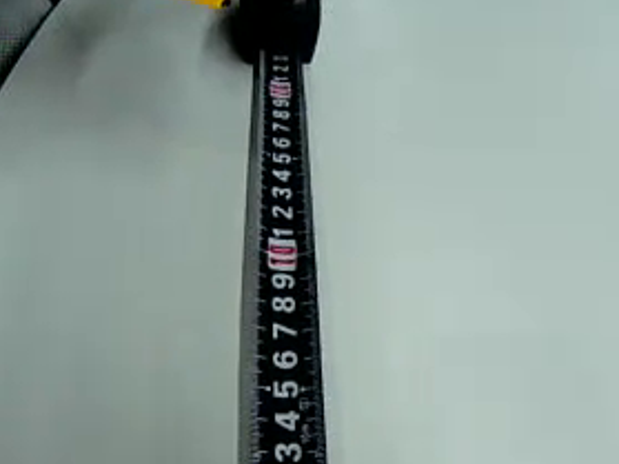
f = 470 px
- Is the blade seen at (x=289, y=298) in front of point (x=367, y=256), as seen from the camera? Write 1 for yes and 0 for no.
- 1
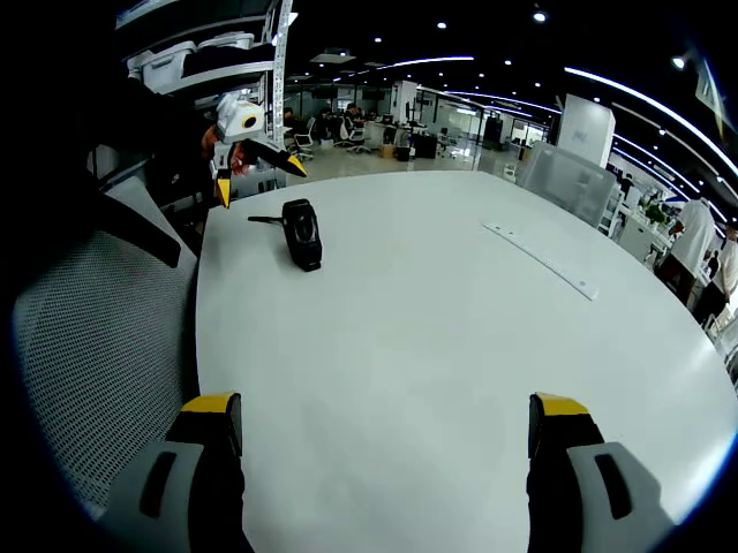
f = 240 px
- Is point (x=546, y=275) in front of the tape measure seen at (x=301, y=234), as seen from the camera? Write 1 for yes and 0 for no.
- 0
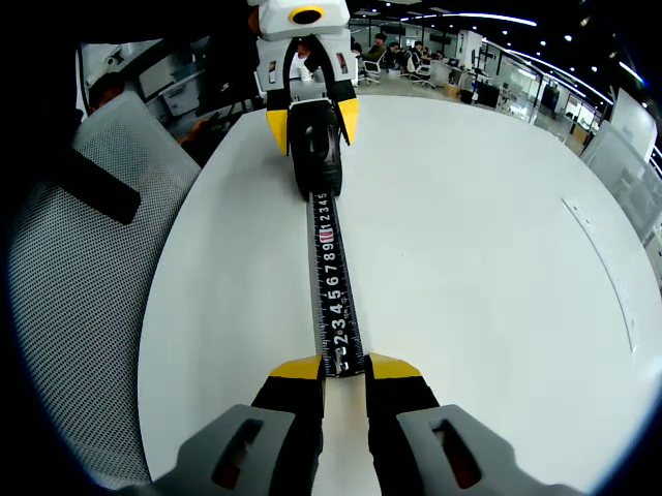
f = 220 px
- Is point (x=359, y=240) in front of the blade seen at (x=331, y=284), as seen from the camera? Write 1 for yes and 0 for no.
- 0
